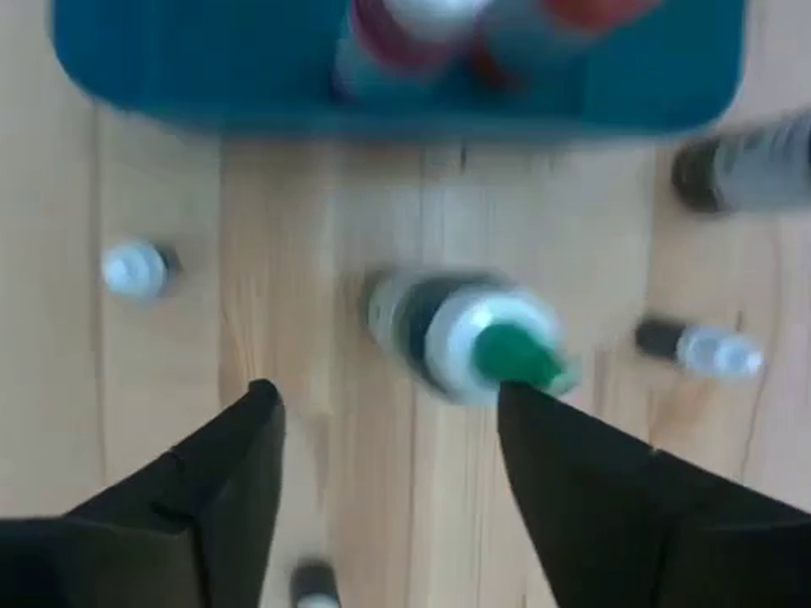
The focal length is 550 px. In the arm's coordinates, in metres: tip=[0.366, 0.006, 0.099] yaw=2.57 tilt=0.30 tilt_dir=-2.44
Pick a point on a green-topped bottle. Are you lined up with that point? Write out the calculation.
Green-topped bottle: pixel (473, 338)
Spot straight below the gripper: (342, 332)
Error right in the image ~ 0.020 m
Error up in the image ~ 0.011 m
Image right, in the arm's axes = (cos(yaw), sin(yaw)) = (cos(2.57), sin(2.57)) = (-0.841, 0.541)
Image up, in the arm's axes = (-sin(yaw), cos(yaw)) = (-0.541, -0.841)
Move = error right * image right + error up * image up = 0.020 * (-0.841, 0.541) + 0.011 * (-0.541, -0.841) = (-0.023, 0.002) m
New position = tip + move = (0.366, 0.006) + (-0.023, 0.002) = (0.343, 0.008) m
Distance to move = sqrt((-0.023)**2 + 0.002**2) = 0.023 m
Lined up (within 0.02 m)? 0.023 >= 0.02, so no
